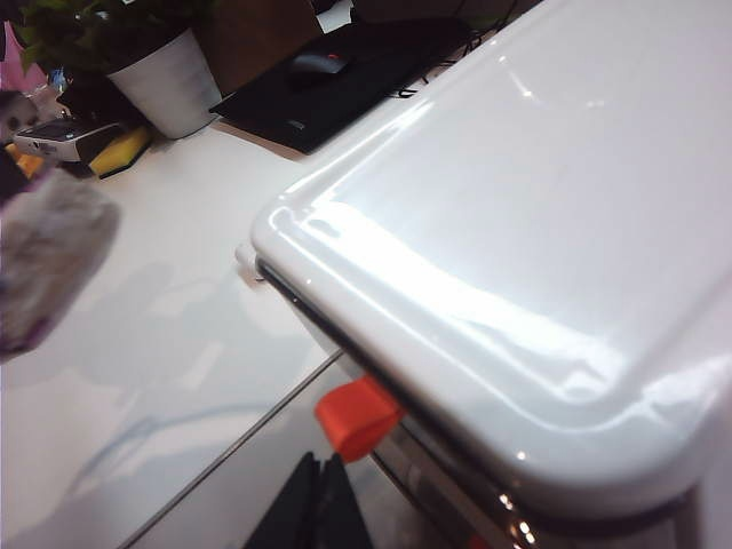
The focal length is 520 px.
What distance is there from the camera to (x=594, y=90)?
0.442 feet

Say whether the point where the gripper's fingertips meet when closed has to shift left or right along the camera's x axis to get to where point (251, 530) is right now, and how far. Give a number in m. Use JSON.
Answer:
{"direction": "left", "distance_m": 0.053}

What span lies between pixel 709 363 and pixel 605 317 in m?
0.016

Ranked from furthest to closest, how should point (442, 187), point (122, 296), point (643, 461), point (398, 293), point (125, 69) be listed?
point (125, 69), point (122, 296), point (442, 187), point (398, 293), point (643, 461)

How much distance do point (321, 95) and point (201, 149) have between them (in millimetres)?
228

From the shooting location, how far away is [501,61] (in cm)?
17.1

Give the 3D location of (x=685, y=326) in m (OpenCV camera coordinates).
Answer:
(0.045, 0.008, 0.075)

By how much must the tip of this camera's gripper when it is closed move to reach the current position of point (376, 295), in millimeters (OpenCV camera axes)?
(10, -32, 13)

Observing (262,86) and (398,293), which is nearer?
(398,293)

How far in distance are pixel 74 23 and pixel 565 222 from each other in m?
0.882

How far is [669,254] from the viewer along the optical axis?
8.6 cm

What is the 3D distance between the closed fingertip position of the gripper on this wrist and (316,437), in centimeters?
20.8

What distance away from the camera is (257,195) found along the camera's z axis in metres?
0.578

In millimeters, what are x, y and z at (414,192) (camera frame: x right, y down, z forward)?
(11, -21, 133)

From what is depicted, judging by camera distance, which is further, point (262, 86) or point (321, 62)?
point (262, 86)

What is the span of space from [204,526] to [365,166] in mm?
229

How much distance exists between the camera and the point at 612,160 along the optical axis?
0.363 ft

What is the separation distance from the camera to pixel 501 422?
0.076 m

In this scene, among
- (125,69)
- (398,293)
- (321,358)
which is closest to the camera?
(398,293)

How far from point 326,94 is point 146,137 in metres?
0.438

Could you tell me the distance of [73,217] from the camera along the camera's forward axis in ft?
0.537

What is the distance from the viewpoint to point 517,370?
81 millimetres

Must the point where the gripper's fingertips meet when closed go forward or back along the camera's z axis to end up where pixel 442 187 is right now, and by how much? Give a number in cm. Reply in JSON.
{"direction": "forward", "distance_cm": 3.4}

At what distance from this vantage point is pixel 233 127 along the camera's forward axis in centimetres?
80.4

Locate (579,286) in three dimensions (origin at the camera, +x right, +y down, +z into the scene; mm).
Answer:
(35, 2, 89)

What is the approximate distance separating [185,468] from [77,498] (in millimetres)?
85

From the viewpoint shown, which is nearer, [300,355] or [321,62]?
[300,355]
